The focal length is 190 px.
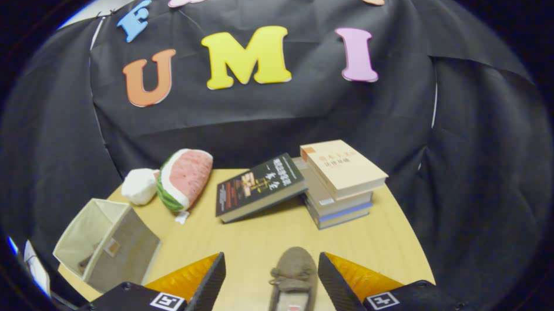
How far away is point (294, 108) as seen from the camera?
2.512 ft

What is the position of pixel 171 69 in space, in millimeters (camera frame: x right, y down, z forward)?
(-485, -475, 688)

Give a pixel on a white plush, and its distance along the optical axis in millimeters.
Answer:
(140, 186), 533 millimeters

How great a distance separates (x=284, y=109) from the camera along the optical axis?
2.519 ft

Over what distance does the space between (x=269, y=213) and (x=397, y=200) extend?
860mm

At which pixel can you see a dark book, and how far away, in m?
(257, 186), 0.501 m

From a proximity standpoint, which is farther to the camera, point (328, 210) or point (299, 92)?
point (299, 92)

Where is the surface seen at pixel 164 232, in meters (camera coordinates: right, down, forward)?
(-0.329, 0.248, 0.434)

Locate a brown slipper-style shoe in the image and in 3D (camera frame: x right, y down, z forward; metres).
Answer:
[292,293], at (0.029, 0.287, 0.256)

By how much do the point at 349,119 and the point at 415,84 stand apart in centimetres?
44.2

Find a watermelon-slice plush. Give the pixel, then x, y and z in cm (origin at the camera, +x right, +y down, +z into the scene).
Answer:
(185,178), at (-28.8, 7.8, 54.2)

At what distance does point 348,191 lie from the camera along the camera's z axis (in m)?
0.41

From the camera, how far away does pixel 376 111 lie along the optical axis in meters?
0.76

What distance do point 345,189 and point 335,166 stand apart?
10.1cm

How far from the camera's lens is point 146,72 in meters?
0.68

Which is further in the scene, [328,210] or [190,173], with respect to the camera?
[190,173]

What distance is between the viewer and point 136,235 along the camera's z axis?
0.32 m

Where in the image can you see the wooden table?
(248, 240)

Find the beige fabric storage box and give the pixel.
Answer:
(107, 244)

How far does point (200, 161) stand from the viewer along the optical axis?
65.5 cm

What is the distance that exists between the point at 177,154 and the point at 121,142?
58.7 centimetres

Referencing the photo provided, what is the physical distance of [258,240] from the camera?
414 millimetres

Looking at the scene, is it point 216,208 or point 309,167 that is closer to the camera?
point 216,208
